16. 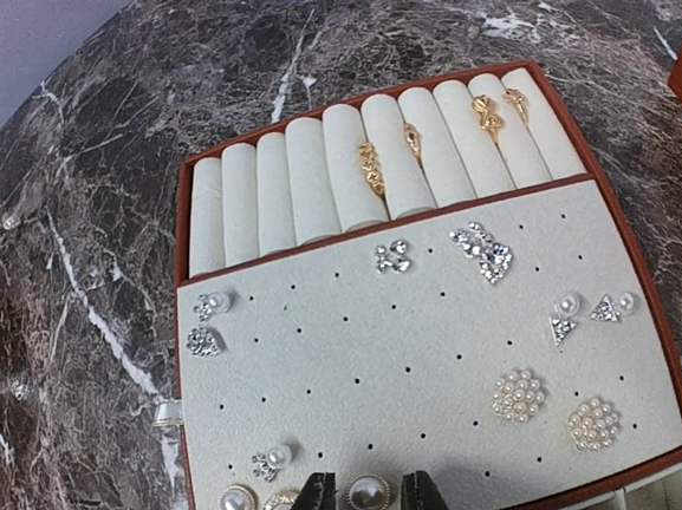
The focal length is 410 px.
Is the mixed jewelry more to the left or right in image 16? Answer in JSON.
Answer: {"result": "right"}
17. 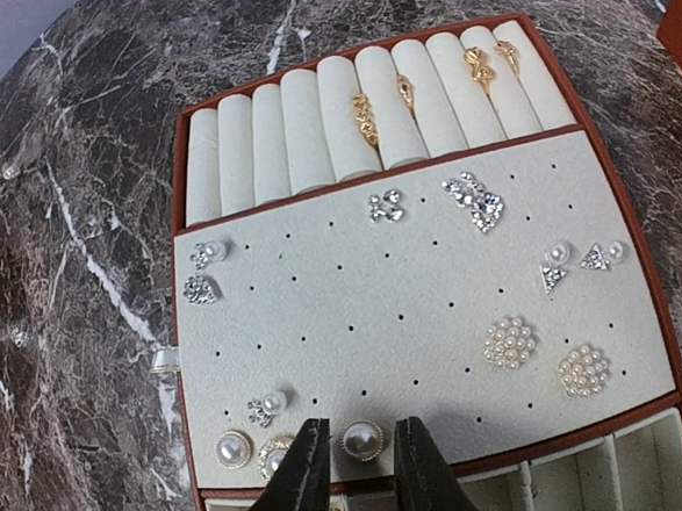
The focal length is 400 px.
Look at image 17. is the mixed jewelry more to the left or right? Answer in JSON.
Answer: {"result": "right"}
